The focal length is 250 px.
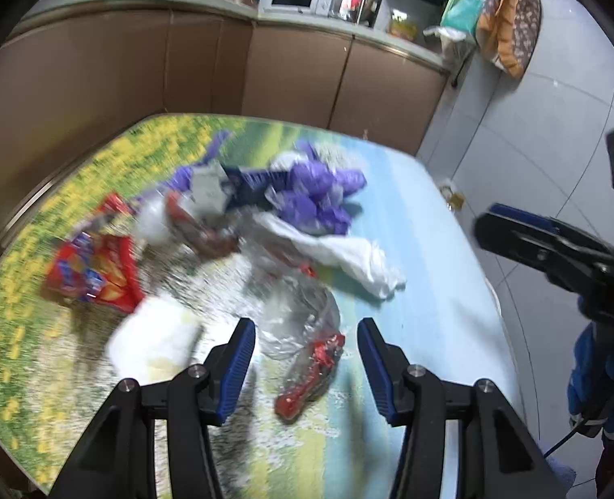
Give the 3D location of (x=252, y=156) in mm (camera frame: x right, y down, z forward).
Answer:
(-76, -129, 323)

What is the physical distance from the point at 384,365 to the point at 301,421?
78mm

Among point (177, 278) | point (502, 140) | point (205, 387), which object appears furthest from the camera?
point (502, 140)

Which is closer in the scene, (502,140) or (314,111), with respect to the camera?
(502,140)

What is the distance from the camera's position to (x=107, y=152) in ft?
0.940

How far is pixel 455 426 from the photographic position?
0.407 ft

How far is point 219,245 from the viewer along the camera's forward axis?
7.42 inches

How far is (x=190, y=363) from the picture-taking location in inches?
5.12

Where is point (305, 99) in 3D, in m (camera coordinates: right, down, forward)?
(-0.009, -0.705, 1.011)

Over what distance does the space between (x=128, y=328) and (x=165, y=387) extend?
86mm

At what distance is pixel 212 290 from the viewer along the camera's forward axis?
0.170 metres

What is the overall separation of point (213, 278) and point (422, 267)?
7.81 inches

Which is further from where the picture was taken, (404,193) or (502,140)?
(502,140)

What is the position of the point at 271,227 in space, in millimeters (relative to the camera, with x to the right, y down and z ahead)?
(-25, -16, 175)

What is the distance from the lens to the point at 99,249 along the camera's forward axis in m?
0.120

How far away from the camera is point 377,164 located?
0.392 metres

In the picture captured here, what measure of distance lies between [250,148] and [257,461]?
1.201 feet

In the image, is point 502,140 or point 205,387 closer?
point 205,387

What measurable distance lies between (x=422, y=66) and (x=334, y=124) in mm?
520

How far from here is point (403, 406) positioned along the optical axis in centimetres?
6.2

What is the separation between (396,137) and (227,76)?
0.821 metres

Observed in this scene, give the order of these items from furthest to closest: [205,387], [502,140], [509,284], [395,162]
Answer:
[502,140] > [509,284] > [395,162] > [205,387]

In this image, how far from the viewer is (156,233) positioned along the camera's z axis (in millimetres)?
151
